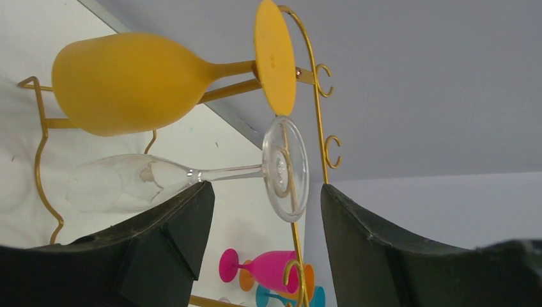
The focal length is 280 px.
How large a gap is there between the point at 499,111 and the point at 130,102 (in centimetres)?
72.6

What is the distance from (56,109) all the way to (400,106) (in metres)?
0.636

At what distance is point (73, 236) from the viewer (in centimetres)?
36.5

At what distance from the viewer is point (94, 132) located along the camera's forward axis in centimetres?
22.2

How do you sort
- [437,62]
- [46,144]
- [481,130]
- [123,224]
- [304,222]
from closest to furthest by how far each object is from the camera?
[123,224] → [46,144] → [437,62] → [481,130] → [304,222]

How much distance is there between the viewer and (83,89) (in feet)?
0.640

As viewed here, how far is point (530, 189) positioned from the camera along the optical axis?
2.777 feet

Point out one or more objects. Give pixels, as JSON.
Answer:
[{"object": "clear glass", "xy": [192, 174]}, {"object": "yellow glass", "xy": [134, 83]}]

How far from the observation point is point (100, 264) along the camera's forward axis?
0.057 m

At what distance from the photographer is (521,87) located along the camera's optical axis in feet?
1.740

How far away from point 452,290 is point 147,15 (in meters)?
0.557

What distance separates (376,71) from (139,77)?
46.6 cm

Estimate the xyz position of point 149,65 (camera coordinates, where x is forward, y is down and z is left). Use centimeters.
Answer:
(18.7, -6.2, 8.5)

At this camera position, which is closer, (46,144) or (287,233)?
(46,144)

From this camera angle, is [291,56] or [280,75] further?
[291,56]

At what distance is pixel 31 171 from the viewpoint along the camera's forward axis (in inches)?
13.10

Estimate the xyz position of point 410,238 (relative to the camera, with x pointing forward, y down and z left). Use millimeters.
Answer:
(75, 22, -37)

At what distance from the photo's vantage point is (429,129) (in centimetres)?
70.3
